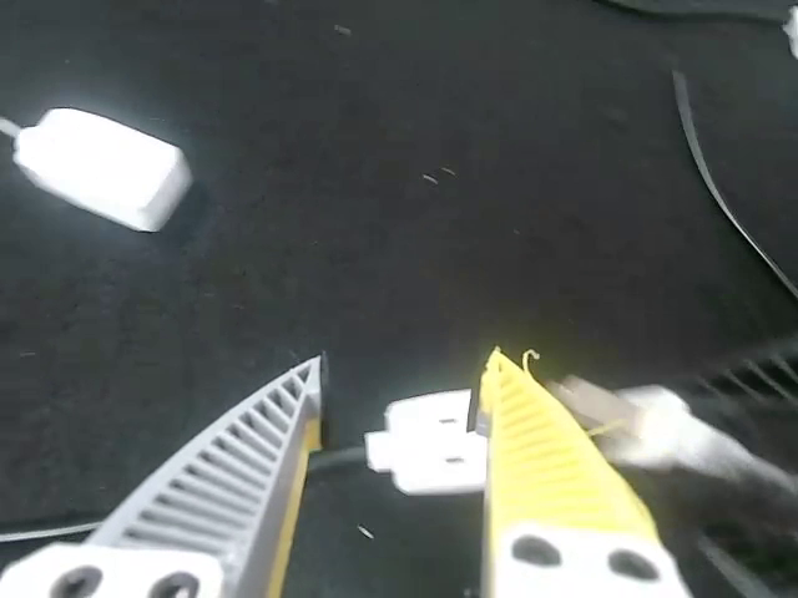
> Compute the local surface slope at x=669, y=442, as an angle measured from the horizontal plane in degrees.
About 44°
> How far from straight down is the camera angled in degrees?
About 25°
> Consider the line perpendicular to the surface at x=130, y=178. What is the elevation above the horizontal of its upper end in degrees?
About 85°
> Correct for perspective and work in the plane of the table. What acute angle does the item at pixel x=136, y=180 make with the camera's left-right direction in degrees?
About 22°
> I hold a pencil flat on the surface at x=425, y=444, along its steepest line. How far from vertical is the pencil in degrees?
About 76°
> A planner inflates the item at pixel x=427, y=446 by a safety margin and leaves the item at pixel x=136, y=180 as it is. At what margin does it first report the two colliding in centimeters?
About 10.4 cm
